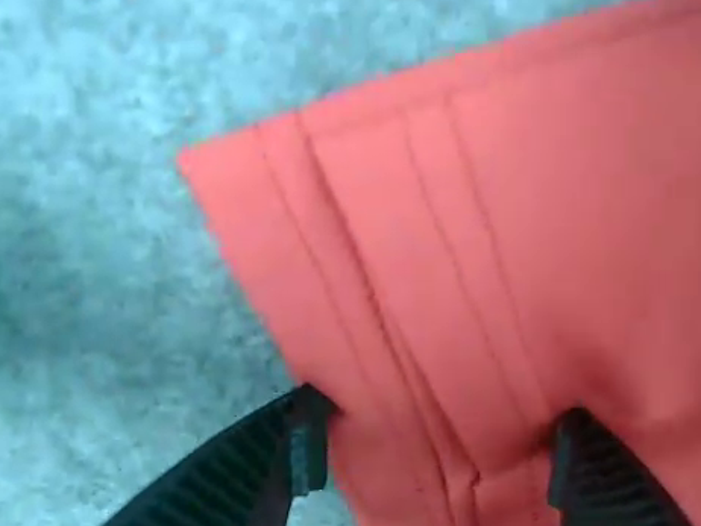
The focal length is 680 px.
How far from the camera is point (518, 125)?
8.8 centimetres

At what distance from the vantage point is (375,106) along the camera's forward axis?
91 millimetres

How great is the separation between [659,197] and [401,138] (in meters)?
0.035

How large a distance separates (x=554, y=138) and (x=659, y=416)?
5.1 cm

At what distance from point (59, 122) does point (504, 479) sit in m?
0.092

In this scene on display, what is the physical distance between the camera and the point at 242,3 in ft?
0.283

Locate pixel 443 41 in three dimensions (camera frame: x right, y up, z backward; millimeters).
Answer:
(12, 28, -86)

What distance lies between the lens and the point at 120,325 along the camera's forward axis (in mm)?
114

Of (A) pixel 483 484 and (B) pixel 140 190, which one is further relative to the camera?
(A) pixel 483 484

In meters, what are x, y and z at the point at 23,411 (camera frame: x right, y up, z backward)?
(-0.059, -0.027, -0.126)

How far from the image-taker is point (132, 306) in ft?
0.365

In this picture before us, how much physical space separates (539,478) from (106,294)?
0.080 m

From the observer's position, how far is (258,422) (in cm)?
10.8

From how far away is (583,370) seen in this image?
0.349ft

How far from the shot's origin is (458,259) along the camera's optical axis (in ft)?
0.322

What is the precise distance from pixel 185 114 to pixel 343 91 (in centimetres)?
2.2

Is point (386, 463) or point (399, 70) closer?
point (399, 70)

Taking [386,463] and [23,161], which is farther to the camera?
[386,463]

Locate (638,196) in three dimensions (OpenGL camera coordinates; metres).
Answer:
(0.039, 0.009, -0.091)

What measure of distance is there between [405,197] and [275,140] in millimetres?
20

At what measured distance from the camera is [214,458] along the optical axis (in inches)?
3.99
